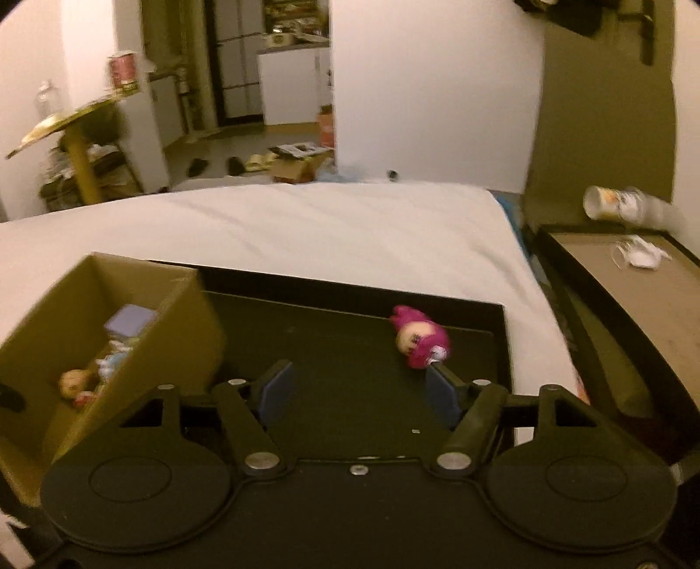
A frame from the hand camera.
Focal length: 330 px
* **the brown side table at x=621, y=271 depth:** 13.8 inches.
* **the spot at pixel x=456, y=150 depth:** 48.6 inches.
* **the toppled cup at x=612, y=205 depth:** 16.1 inches.
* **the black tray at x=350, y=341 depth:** 10.8 inches.
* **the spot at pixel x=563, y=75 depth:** 14.9 inches.
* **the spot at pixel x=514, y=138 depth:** 45.5 inches.
